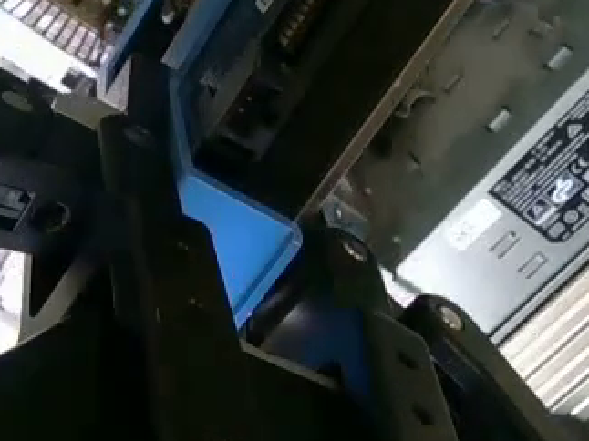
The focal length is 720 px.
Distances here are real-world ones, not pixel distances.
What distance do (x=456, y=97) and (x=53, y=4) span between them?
8.93 inches

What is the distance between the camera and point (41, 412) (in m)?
0.071

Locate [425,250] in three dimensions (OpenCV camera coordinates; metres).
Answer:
(0.061, 0.014, 0.359)

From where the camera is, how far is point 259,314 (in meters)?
0.129

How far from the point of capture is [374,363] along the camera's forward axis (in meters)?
0.094

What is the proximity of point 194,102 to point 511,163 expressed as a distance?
0.237 meters

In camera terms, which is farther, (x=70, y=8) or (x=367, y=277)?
(x=70, y=8)

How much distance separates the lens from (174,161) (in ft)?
0.397

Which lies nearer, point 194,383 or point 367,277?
point 194,383

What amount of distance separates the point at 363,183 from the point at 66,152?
0.331 meters

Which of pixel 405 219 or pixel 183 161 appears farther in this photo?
pixel 405 219

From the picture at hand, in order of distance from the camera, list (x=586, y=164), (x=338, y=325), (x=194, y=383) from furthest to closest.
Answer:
(x=586, y=164) → (x=338, y=325) → (x=194, y=383)

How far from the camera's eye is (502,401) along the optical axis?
108mm

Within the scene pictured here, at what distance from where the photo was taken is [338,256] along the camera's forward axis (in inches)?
4.86

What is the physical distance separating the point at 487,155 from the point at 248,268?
0.816 ft

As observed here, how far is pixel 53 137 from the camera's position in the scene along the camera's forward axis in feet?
0.350

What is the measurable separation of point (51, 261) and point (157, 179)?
21mm

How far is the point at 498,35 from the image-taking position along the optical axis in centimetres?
39.9

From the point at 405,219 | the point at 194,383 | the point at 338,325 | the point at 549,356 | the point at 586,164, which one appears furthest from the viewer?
the point at 549,356

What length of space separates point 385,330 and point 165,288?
33 millimetres

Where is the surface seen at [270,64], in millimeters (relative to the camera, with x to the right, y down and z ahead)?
(-4, -26, 121)

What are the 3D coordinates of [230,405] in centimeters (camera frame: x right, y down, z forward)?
(-0.7, 1.8, 7.3)

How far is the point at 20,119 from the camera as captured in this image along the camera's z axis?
3.92 inches
